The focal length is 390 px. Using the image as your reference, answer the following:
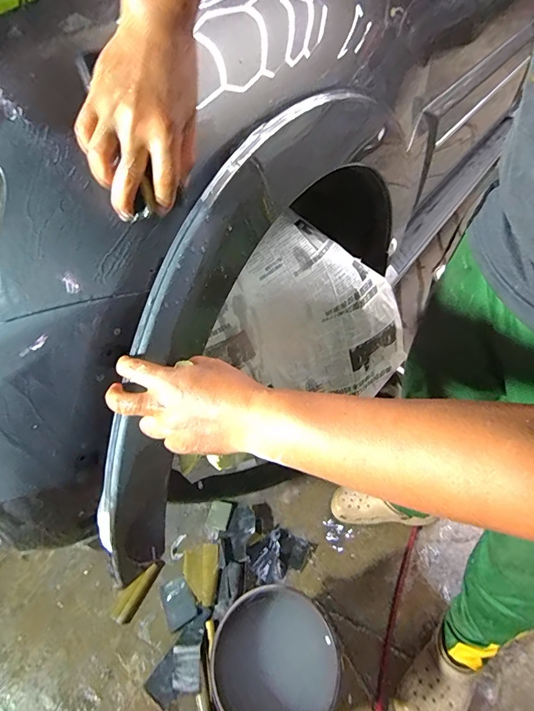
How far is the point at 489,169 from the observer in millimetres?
1703

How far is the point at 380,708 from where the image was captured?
32.07 inches

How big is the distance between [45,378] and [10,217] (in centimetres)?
16.3

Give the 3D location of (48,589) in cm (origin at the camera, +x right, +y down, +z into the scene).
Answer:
(-58.5, 62.7, 104.5)

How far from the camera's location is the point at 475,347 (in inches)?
25.25

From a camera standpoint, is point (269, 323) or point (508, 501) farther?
point (269, 323)

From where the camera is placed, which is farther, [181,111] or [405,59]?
[405,59]

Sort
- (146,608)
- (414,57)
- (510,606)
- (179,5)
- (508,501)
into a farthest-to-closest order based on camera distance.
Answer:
(414,57) → (146,608) → (510,606) → (179,5) → (508,501)

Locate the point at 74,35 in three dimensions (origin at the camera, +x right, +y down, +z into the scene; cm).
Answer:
(-18.4, -30.7, 37.4)

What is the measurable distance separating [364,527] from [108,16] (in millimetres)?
1153

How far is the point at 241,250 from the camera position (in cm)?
47.7

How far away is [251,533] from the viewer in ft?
3.527

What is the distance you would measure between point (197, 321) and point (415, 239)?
114.8 centimetres

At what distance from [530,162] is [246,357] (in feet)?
1.828

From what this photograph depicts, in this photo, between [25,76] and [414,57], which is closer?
[25,76]

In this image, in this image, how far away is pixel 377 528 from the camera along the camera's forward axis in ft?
3.533

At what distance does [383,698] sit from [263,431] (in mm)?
872

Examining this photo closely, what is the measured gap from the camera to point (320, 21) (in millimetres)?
862

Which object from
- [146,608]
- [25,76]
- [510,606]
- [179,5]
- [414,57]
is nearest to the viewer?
[179,5]

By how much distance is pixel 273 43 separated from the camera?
0.844m

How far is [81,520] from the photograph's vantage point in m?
0.579

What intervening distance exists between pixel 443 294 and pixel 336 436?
395mm

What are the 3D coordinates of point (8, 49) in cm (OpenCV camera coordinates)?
(-23.5, -27.8, 35.5)
